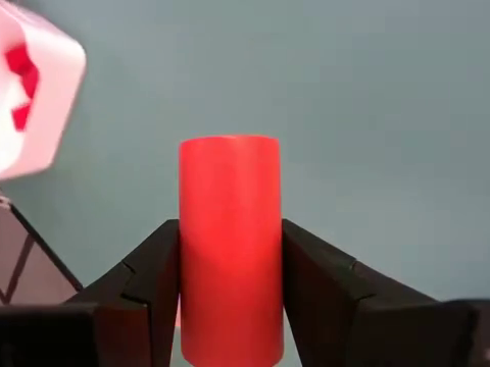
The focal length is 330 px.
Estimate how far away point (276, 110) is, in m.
0.29
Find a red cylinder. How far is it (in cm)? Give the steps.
Position in the image: (229, 250)
Edges: (180, 251), (282, 250)
Size in pixels = √((282 - 180)² + (251 - 250)²) = 102 px
Actual size ≈ 2.7 cm
Depth = focal length · actual size / size in pixels = 330 · 2.7 / 102 = 8.7 cm
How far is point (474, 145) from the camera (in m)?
0.23
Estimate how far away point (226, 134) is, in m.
0.32
